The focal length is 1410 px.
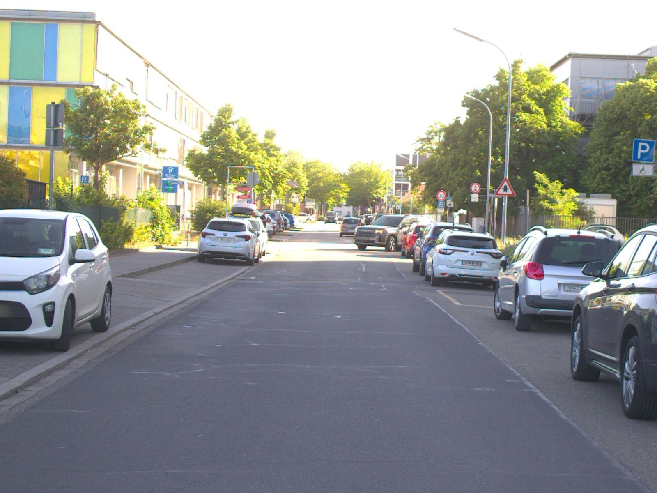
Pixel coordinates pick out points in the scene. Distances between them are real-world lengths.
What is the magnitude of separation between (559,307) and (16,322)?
821 cm

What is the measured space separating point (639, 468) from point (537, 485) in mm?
1058

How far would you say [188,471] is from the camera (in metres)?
8.64

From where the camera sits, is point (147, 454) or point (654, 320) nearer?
point (147, 454)

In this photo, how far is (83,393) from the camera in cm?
1230

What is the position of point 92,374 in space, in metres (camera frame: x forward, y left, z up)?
(13.76, 2.30, -1.24)

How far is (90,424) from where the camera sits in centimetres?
1054

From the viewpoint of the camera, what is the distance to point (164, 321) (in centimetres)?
1998

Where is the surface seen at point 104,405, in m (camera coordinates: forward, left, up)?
(11.57, 1.83, -1.29)

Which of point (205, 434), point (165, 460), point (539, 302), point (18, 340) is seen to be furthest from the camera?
point (539, 302)

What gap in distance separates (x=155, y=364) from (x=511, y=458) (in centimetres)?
600

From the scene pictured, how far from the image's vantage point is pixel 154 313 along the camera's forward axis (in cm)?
2133

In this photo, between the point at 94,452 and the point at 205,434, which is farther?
the point at 205,434

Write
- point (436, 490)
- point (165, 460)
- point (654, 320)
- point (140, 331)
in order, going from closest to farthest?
point (436, 490)
point (165, 460)
point (654, 320)
point (140, 331)

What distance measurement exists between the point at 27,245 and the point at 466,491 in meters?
9.83

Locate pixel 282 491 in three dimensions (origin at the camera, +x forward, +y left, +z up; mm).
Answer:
(8091, 262, -1398)

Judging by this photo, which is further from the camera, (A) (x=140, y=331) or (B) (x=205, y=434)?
(A) (x=140, y=331)

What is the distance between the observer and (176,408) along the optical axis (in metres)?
11.5

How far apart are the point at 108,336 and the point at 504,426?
7.45m

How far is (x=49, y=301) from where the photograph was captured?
1461cm

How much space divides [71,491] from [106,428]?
2293 millimetres

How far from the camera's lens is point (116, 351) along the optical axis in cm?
1590

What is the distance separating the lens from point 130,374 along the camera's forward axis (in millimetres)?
13601
